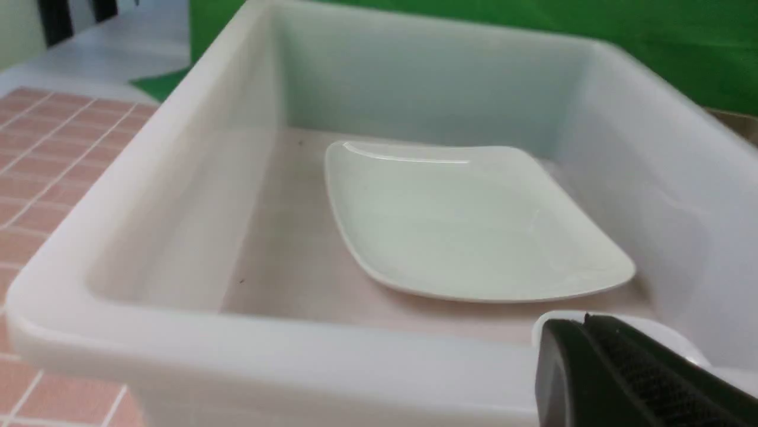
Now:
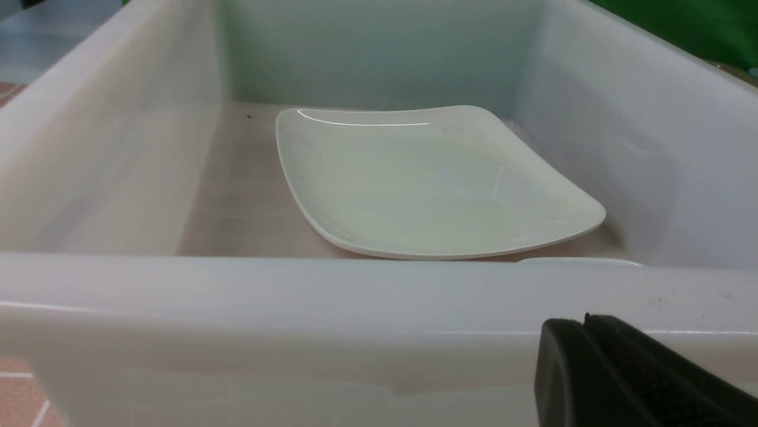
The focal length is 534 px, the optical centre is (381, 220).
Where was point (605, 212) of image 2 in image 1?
[635, 268]
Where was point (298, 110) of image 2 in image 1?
[347, 143]
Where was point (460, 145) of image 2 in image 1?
[499, 185]
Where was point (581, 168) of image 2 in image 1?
[615, 220]
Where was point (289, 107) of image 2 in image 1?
[338, 137]
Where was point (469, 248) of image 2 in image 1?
[499, 291]
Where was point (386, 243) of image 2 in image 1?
[422, 280]
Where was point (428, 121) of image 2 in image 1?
[469, 158]
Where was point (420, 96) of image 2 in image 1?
[463, 134]
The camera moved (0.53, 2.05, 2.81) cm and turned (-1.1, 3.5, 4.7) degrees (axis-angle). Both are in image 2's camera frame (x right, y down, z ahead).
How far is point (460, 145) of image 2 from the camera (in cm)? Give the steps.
Match in image 1: (499, 185)
Lens distortion: small
Without the rotation = (499, 185) rotated by (1.1, -3.5, -4.7) degrees = (462, 167)
Parallax in y = 167 - 145 = 22 px
Pixels from centre = 167 - 220 = -53 px
Depth = (focal length * move down - pixels from centre * move ahead) / parallax = (534 * 2.05 - (-53) * 2.81) / 22 = (1094.7 - (-148.93)) / 22 = 1243.63 / 22 = 56.5 cm
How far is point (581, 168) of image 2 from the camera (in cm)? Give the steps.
Match in image 1: (615, 220)
Lens distortion: small
Without the rotation = (615, 220) rotated by (1.1, -3.5, -4.7) degrees = (576, 192)
Parallax in y = 192 - 168 = 24 px
Pixels from centre = 192 - 220 = -28 px
Depth = (focal length * move down - pixels from centre * move ahead) / parallax = (534 * 2.05 - (-28) * 2.81) / 24 = (1094.7 - (-78.68)) / 24 = 1173.38 / 24 = 48.9 cm
